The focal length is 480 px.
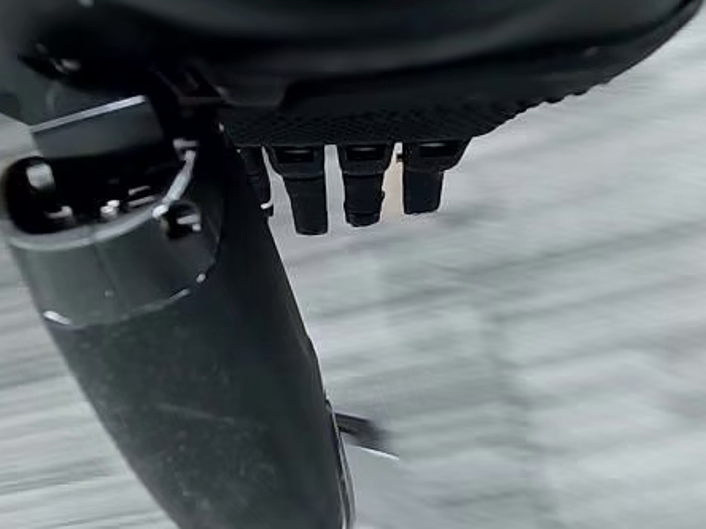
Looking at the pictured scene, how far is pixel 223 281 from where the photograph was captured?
0.060 metres

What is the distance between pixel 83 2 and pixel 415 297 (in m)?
0.478

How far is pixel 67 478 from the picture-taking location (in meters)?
0.506

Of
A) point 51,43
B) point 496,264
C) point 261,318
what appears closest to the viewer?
point 51,43

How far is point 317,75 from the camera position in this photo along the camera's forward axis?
52 millimetres

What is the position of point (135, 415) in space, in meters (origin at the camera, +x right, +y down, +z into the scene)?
(-0.030, 0.021, 0.064)

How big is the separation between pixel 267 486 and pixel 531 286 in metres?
0.473

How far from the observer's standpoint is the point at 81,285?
5.3 centimetres

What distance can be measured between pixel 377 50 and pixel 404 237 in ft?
1.530

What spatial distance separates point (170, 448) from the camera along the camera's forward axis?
0.224 feet

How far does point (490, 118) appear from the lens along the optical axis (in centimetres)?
6.9

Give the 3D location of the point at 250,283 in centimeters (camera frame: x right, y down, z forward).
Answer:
(-1.4, 0.3, 6.4)

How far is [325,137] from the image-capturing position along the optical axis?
70 millimetres

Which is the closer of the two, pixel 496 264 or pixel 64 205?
pixel 64 205

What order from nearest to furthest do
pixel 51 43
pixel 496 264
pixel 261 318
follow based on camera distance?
1. pixel 51 43
2. pixel 261 318
3. pixel 496 264

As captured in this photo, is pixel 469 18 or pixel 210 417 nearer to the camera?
pixel 469 18

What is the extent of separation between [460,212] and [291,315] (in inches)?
18.18

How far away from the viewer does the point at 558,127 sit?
1.720ft

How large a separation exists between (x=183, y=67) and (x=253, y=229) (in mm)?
23

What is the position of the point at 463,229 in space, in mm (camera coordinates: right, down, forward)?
(116, -37, 513)

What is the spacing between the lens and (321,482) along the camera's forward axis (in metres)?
0.084

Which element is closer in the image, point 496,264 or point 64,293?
point 64,293

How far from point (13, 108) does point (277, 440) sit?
5.7 centimetres
